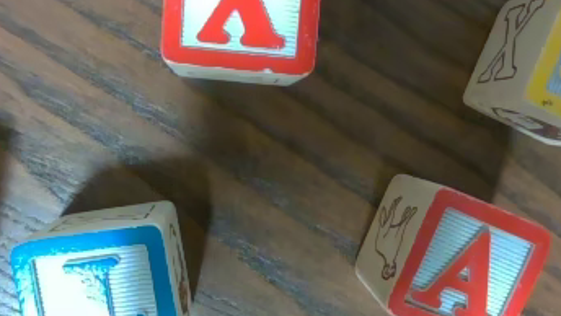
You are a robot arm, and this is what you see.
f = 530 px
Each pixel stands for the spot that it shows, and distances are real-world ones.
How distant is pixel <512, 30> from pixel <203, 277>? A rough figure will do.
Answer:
About 10 cm.
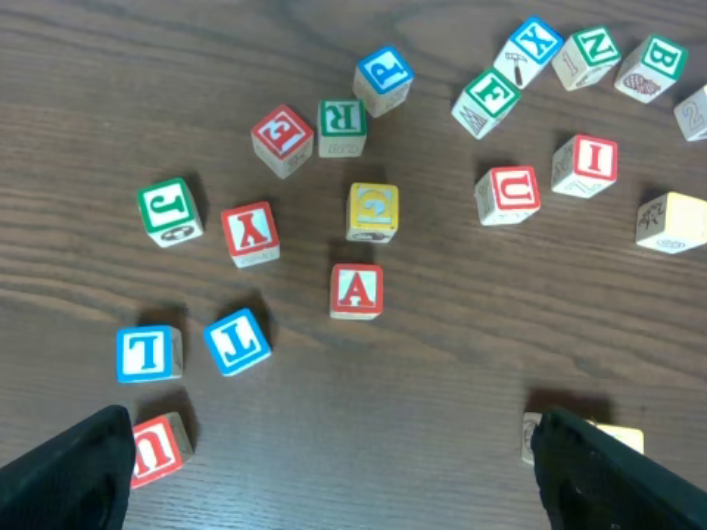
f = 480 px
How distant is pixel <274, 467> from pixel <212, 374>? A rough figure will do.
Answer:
About 7 cm.
